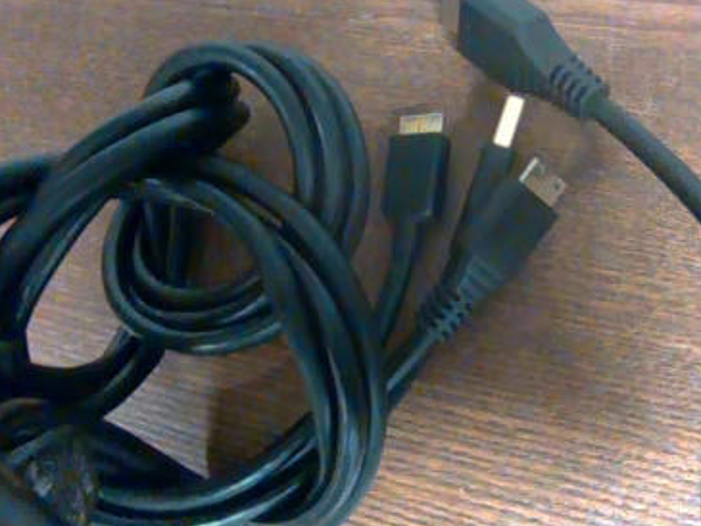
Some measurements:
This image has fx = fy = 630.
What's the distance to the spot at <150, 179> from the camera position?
13.4 cm or so.
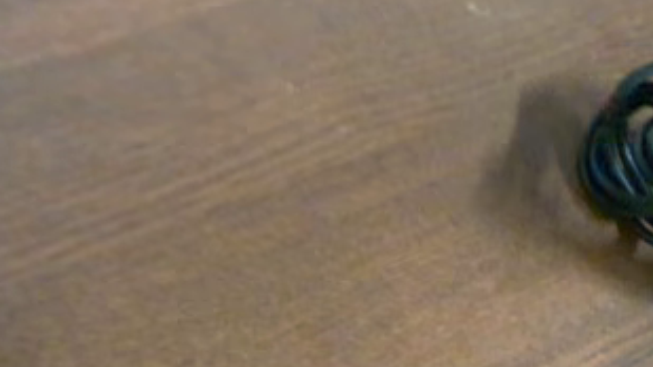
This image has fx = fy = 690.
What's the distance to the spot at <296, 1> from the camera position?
37.6 cm or so.
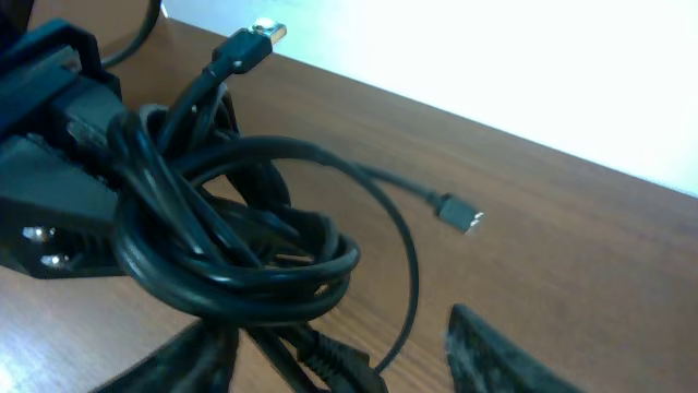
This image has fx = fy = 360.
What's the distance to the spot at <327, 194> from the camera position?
51.5 cm or so.
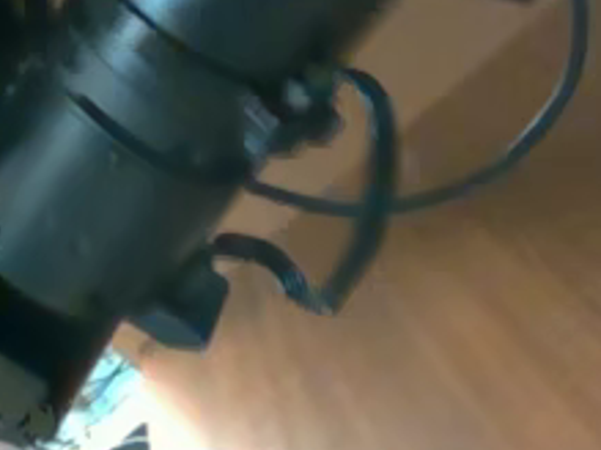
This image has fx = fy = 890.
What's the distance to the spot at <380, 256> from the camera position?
86.3 cm or so.
